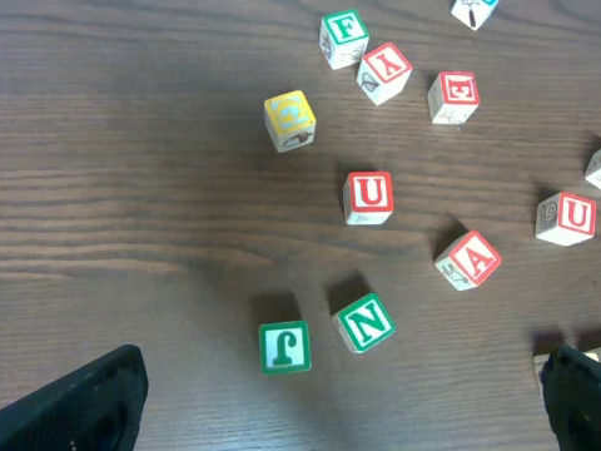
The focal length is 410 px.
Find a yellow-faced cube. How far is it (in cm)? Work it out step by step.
Location: (286, 108)
Endpoints: (281, 95), (299, 145)
Size in pixels = sqrt((299 - 281)^2 + (145 - 95)^2) = 53 px
Actual size: about 3.8 cm
Depth = focal length * actual size / size in pixels = 410 * 3.8 / 53 = 29.4 cm
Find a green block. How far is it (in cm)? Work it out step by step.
Location: (283, 336)
Endpoints: (282, 323), (287, 372)
Size in pixels = sqrt((287 - 282)^2 + (372 - 323)^2) = 49 px
Actual size: about 2.9 cm
Depth = focal length * actual size / size in pixels = 410 * 2.9 / 49 = 24.3 cm
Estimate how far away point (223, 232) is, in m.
0.296
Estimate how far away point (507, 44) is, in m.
0.383
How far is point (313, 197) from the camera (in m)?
0.313
